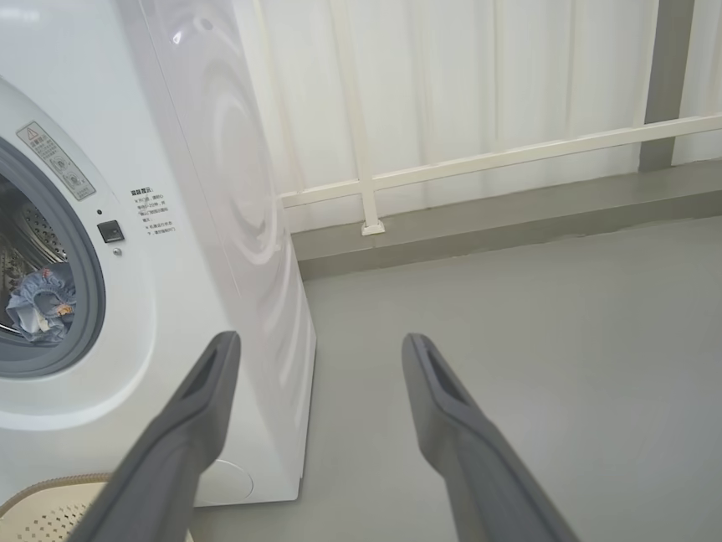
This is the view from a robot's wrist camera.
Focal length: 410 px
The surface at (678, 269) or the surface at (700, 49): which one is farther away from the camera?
The surface at (700, 49)
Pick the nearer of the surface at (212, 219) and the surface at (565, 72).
The surface at (212, 219)
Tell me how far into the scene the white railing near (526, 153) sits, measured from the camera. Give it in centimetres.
134.5 cm
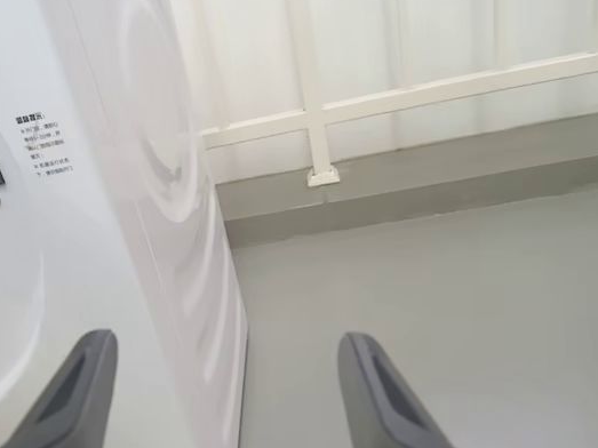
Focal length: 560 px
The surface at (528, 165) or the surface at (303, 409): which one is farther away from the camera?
The surface at (528, 165)
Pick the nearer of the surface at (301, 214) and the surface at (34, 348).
The surface at (34, 348)
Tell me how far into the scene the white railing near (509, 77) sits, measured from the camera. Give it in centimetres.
136.6 cm
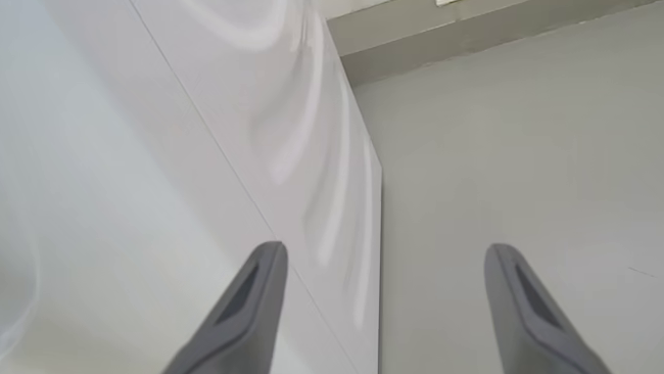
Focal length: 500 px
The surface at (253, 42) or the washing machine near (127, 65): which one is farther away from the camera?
The surface at (253, 42)
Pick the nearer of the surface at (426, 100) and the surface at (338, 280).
The surface at (338, 280)
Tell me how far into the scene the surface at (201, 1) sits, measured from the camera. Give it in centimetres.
33.6 cm
